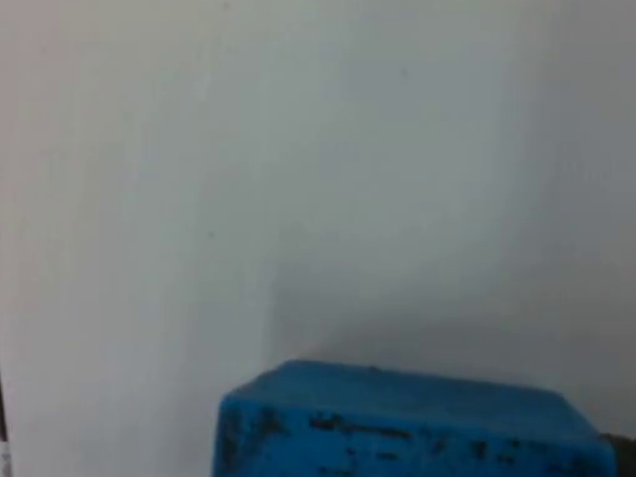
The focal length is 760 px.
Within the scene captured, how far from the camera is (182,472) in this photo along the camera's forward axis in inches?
5.87

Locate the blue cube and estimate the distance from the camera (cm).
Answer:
[408, 468], 9.2 cm

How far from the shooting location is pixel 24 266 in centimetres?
15.7

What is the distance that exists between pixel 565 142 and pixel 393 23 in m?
0.039

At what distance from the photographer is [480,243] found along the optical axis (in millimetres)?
142

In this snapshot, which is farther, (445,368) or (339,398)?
(445,368)

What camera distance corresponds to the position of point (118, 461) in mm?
151

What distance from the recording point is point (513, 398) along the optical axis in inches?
4.78

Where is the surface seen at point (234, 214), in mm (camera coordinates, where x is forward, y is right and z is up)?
(150, -16, 5)

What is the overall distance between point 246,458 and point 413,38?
3.44 inches

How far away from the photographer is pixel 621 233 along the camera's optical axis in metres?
0.139

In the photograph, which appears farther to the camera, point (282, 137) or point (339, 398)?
point (282, 137)

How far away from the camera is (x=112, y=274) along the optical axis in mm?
154

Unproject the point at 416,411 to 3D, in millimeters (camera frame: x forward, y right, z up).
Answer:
(100, 13, -23)

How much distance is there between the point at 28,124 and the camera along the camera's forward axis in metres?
0.158

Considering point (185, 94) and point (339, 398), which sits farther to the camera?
point (185, 94)

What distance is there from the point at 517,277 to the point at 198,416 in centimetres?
6.7

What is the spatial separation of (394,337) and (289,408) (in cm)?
5.2
